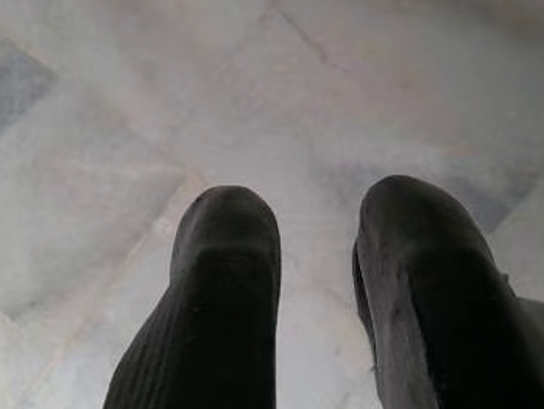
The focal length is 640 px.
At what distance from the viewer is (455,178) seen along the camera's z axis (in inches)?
25.39

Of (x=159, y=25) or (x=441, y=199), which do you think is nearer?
(x=441, y=199)

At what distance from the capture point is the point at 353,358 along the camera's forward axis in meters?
0.66

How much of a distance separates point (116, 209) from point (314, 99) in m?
0.24

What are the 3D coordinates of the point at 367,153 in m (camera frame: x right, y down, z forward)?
(0.098, -0.053, 0.654)

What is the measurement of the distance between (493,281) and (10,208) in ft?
2.27

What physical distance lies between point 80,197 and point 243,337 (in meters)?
0.66

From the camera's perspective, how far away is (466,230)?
0.09 meters

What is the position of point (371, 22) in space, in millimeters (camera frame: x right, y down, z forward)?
(103, -189, 650)

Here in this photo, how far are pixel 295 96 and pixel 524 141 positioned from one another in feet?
0.78

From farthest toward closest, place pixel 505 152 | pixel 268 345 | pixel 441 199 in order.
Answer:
pixel 505 152, pixel 441 199, pixel 268 345

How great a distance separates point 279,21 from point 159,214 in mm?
241

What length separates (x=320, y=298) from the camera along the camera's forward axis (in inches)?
26.13

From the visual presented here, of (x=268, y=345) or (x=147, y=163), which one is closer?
(x=268, y=345)

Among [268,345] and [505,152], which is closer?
[268,345]

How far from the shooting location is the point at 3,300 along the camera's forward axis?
27.53 inches

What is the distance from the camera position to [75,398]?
692mm

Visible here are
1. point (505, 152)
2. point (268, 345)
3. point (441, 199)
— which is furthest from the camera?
point (505, 152)

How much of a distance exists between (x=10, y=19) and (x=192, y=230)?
2.303ft

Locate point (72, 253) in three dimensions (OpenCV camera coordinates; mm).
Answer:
(-218, 53, 689)

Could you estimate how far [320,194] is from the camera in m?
0.66

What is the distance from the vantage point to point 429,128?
646 mm

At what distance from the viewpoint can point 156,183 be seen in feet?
2.22
